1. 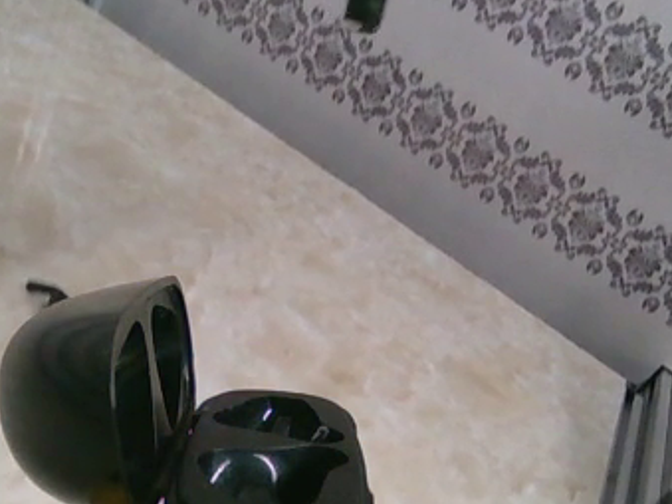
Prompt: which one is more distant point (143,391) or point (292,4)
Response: point (292,4)

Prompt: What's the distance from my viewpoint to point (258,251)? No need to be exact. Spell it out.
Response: fifty-six centimetres

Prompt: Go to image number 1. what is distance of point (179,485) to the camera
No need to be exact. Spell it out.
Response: seven centimetres

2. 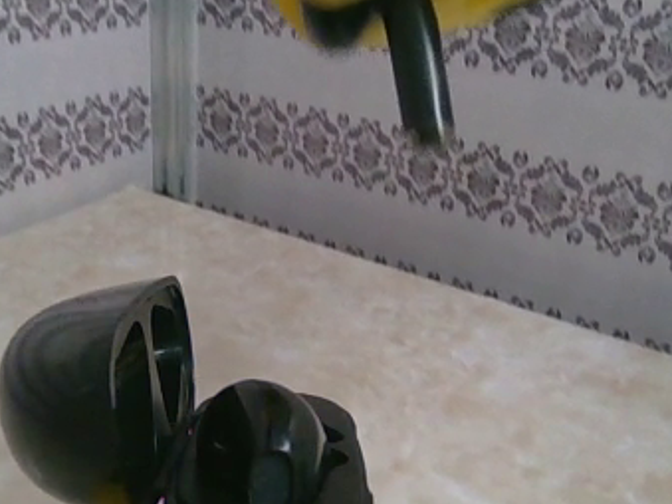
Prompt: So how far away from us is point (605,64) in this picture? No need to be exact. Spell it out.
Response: sixty-five centimetres

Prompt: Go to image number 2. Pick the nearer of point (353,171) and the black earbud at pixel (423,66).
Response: the black earbud at pixel (423,66)

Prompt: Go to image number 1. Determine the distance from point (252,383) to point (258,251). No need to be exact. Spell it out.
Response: fifteen centimetres

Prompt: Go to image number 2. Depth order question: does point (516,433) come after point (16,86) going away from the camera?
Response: nope

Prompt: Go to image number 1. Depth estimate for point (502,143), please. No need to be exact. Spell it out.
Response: seventy-six centimetres

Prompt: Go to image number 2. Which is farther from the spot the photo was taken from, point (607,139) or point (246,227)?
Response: point (246,227)

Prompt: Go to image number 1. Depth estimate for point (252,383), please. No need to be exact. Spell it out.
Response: forty-four centimetres

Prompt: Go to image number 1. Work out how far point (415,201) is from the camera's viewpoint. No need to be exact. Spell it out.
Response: eighty-one centimetres

